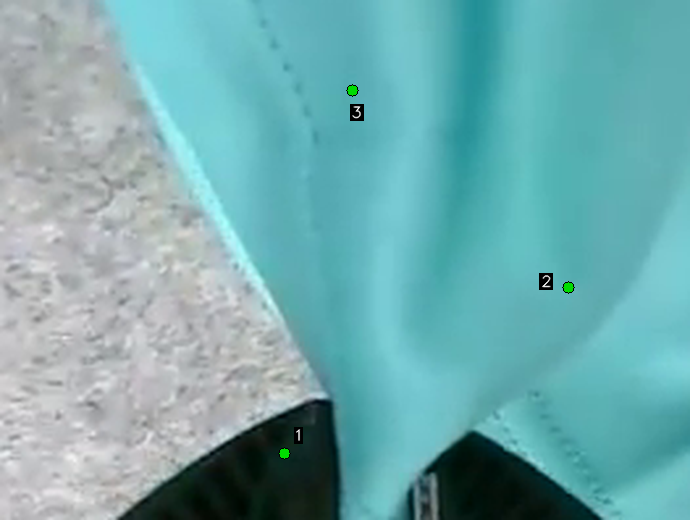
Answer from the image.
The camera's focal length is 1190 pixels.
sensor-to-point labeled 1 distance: 122 millimetres
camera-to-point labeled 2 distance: 146 millimetres
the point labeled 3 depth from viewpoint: 135 millimetres
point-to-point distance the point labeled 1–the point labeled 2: 44 millimetres
